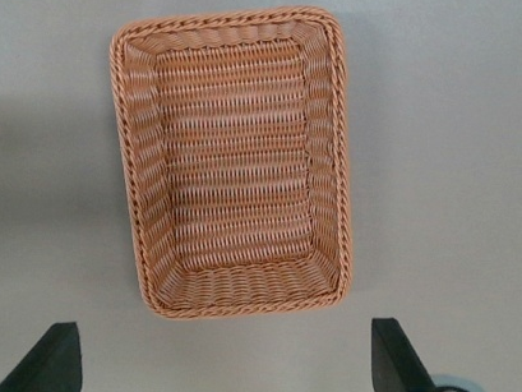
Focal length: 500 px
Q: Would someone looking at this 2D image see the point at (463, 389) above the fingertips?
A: no
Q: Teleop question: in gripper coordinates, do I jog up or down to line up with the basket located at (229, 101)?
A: up
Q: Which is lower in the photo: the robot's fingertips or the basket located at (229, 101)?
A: the robot's fingertips
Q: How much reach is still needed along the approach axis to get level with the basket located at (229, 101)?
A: 42.4 cm
